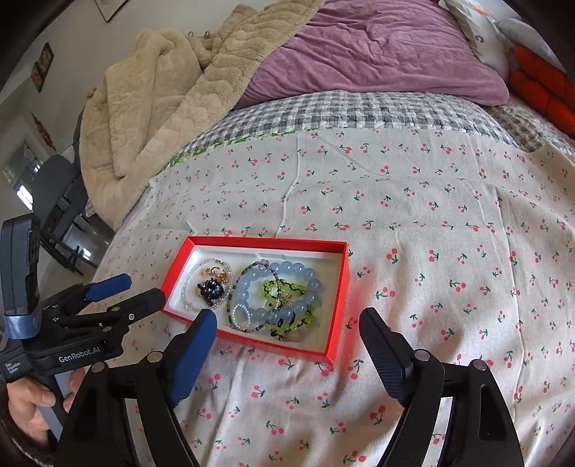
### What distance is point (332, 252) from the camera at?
~186 mm

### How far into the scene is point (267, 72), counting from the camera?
~432 mm

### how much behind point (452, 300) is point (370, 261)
~51 mm

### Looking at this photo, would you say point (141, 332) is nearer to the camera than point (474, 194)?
no

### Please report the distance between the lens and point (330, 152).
~305 mm

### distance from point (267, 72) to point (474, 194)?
~542 mm

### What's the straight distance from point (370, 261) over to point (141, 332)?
~305 mm

